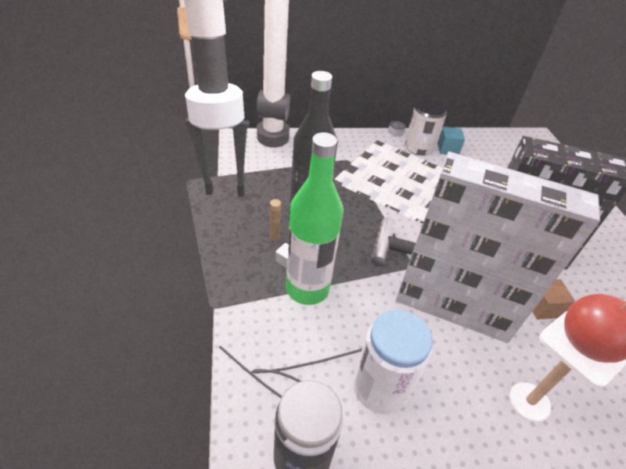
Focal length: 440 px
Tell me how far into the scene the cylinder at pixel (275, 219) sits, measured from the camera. Approx. 801mm
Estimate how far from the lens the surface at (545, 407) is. Approx. 642mm
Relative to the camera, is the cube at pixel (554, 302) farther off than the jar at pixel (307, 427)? Yes
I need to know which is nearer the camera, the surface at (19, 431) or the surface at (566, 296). The surface at (566, 296)
